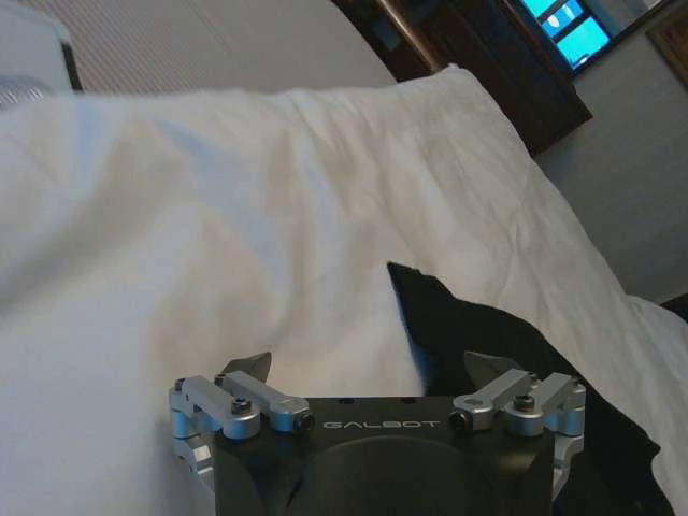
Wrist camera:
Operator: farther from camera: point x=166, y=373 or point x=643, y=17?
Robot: Point x=643, y=17.
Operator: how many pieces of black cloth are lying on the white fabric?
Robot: there's one piece of black cloth.
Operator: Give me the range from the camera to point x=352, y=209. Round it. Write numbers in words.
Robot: Thirty-three centimetres.
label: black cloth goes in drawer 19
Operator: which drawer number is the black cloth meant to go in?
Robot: drawer 19
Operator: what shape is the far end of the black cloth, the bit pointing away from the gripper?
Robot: it narrows to a pointed tip.
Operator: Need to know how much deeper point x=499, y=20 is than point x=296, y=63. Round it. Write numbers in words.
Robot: One hundred sixty-three centimetres.
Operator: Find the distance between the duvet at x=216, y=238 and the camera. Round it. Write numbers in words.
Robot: Twenty-three centimetres.
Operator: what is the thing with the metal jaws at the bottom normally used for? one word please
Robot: gripping
